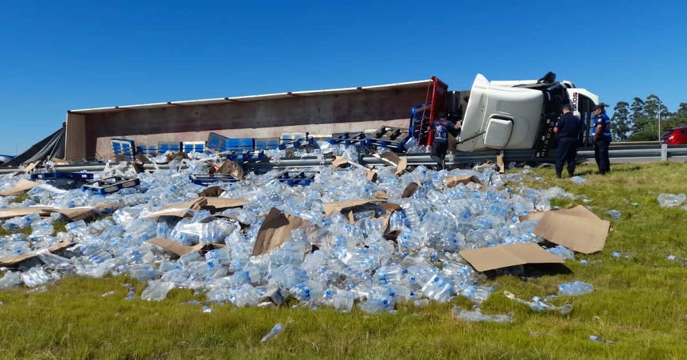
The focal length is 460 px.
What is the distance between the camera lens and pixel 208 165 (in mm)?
11445

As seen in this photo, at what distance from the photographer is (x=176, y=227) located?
6.13 metres

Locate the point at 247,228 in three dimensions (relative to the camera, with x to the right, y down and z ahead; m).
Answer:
(-1.27, 0.64, 6.05)

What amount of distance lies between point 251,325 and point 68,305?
178 centimetres

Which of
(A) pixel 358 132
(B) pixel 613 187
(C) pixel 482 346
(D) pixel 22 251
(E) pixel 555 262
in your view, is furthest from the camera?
(A) pixel 358 132

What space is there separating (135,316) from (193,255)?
1.58 meters

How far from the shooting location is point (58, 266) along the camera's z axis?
5.30 meters

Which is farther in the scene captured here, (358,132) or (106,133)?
(106,133)

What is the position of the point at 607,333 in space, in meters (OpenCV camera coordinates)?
(1.75, 1.02, 3.03)

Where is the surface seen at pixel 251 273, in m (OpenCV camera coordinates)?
(-0.93, 0.93, 4.59)

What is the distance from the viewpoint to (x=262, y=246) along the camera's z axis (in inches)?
203

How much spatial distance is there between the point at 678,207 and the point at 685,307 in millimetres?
3555

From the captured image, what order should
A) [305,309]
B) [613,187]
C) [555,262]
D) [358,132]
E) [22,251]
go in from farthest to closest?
[358,132] → [613,187] → [22,251] → [555,262] → [305,309]

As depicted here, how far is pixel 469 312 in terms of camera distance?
3615mm

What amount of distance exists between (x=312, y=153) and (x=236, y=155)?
2059 mm

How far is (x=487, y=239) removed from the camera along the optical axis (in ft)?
17.5

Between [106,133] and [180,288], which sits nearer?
[180,288]

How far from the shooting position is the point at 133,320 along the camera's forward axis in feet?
11.5

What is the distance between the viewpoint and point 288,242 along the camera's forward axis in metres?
5.15

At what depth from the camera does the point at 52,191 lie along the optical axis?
9.86 meters

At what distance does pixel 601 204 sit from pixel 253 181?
21.8ft

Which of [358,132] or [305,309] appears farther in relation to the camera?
[358,132]

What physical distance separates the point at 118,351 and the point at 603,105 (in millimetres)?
10632
